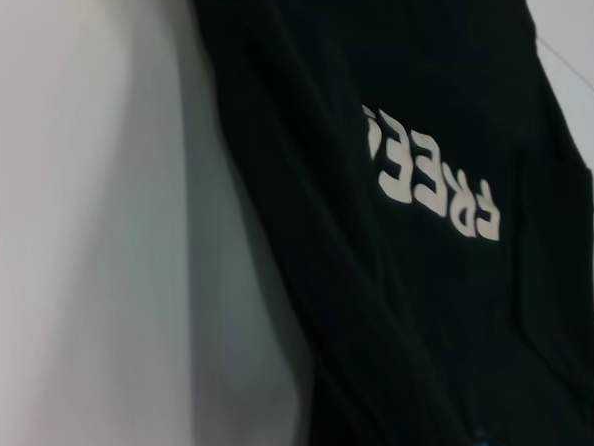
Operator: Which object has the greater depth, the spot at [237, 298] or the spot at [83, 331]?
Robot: the spot at [237, 298]
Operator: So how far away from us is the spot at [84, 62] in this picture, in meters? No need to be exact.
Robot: approximately 0.22m
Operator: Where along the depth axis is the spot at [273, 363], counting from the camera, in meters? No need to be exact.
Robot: approximately 0.24m
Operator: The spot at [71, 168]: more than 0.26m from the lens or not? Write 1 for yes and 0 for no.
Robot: 0
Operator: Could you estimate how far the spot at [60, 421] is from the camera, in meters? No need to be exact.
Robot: approximately 0.17m
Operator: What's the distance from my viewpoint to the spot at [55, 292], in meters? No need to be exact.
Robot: approximately 0.18m
